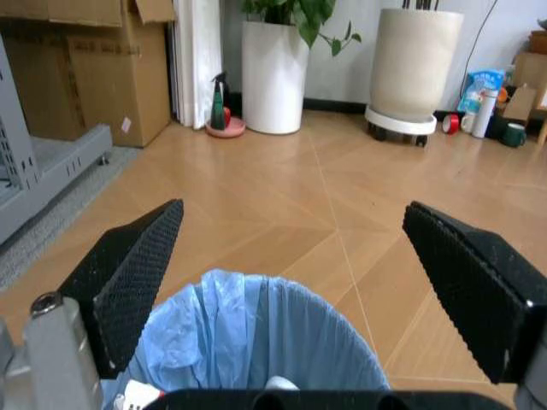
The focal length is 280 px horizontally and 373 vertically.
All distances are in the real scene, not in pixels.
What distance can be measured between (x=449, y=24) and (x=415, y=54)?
163 mm

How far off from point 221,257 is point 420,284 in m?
0.53

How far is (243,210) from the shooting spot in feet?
3.00

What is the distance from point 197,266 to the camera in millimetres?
708

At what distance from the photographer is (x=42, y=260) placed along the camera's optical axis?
676 mm

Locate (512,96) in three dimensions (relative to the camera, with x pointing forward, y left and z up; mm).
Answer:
(1678, -1460, 507)

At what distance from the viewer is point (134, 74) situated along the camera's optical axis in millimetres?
1103

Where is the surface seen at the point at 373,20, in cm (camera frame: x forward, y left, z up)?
(176.8, -64.8, 90.1)

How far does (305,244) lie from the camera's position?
80.6 cm

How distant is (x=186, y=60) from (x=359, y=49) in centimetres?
113.0

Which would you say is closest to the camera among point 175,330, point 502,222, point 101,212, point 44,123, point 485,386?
point 175,330

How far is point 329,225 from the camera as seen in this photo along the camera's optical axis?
88.6 centimetres

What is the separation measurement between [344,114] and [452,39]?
71.3 cm

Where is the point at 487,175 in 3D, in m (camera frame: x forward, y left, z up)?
(1.299, -1.014, 0.113)

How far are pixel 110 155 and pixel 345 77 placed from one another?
1480 millimetres

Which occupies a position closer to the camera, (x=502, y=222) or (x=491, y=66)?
(x=502, y=222)

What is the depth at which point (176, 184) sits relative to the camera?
1.01 m

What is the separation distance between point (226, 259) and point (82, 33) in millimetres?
914

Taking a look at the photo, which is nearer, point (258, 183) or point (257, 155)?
point (258, 183)

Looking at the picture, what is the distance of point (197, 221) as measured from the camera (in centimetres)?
85.1

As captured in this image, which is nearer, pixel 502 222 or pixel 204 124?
pixel 502 222

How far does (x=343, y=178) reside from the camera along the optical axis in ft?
3.78

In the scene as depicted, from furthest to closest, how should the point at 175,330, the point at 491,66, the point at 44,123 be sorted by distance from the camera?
the point at 491,66 > the point at 44,123 > the point at 175,330
